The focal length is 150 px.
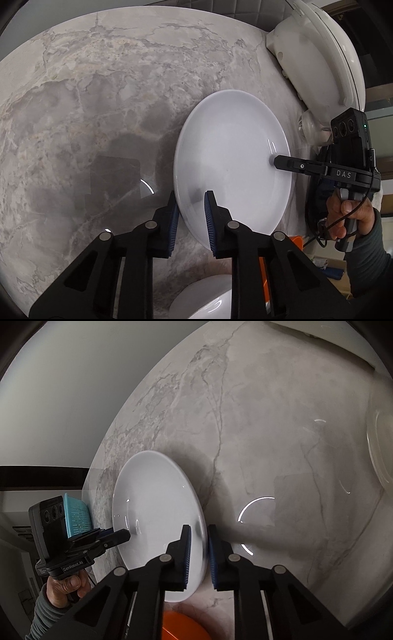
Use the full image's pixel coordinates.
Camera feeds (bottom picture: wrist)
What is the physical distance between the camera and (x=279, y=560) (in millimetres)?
95

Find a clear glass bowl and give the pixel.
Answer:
[381, 458]

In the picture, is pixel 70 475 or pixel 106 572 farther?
pixel 70 475

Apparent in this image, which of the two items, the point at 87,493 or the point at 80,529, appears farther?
the point at 87,493

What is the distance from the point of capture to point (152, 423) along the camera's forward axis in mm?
188

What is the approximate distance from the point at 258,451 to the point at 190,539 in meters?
0.085

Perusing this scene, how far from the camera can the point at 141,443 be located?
0.202 metres

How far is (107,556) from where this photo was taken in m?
0.325

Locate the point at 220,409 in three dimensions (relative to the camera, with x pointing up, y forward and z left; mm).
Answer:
(76, 124, -22)

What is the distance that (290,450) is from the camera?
91 mm

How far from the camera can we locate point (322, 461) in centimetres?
7.6

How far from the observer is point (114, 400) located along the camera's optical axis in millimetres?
584

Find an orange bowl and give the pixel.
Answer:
(183,626)

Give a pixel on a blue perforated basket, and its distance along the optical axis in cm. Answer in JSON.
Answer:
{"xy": [76, 518], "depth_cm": 33.4}

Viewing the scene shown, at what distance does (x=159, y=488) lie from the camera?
158 millimetres

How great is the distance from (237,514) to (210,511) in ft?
0.085

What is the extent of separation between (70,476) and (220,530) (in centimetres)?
388.5

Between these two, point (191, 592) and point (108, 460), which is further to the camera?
point (108, 460)

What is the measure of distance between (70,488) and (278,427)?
2.427 m

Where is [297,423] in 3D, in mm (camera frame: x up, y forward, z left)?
(50, 85, -74)
